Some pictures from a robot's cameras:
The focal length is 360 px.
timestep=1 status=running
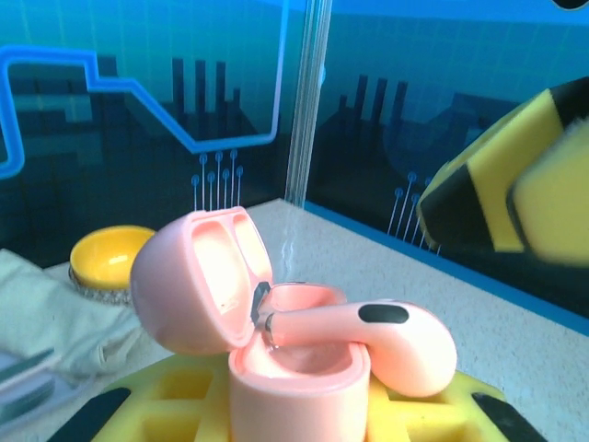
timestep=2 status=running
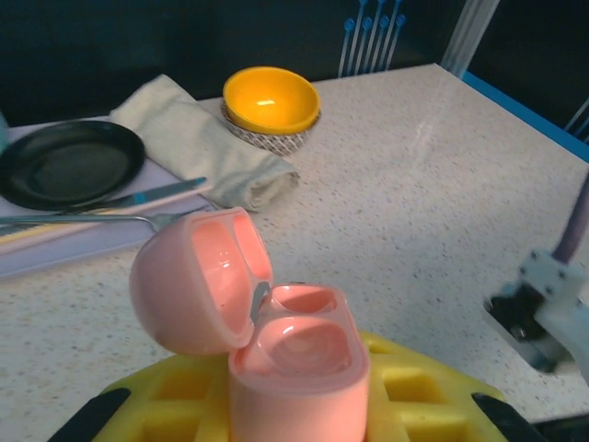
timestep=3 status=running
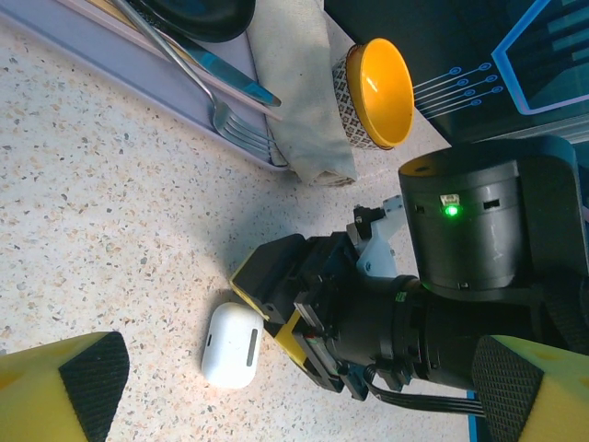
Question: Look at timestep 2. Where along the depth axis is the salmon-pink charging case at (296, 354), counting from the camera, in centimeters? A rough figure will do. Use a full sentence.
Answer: The salmon-pink charging case at (296, 354) has a depth from the camera of 6 cm.

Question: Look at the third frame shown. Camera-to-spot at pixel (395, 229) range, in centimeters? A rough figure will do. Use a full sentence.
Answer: The scene depth at the spot at pixel (395, 229) is 27 cm.

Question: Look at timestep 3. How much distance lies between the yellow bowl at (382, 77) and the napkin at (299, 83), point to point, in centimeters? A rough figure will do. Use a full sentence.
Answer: The real-world distance between the yellow bowl at (382, 77) and the napkin at (299, 83) is approximately 12 cm.

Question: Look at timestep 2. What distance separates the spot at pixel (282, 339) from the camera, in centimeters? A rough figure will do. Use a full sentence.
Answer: The z-distance from the camera to the spot at pixel (282, 339) is 6 cm.

